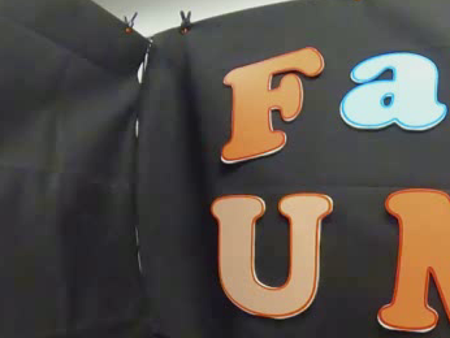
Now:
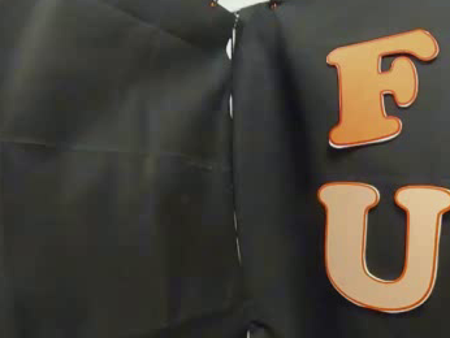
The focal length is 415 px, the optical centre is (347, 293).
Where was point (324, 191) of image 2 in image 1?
[216, 205]
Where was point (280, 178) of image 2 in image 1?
[180, 194]
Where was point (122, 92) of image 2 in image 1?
[35, 112]
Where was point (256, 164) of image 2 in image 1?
[157, 181]
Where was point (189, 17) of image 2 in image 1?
[103, 43]
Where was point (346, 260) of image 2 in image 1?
[237, 270]
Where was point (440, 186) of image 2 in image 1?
[319, 193]
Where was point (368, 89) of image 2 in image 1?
[258, 106]
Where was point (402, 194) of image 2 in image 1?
[285, 203]
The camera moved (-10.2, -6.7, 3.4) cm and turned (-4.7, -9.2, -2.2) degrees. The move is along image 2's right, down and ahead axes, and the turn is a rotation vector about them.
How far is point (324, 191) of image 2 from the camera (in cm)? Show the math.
Same point in image 1: (216, 205)
Lens distortion: too large to triangulate
Depth ≈ 95.1 cm
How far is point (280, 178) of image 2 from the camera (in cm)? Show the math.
Same point in image 1: (180, 194)
Lens distortion: too large to triangulate
Depth ≈ 101.5 cm
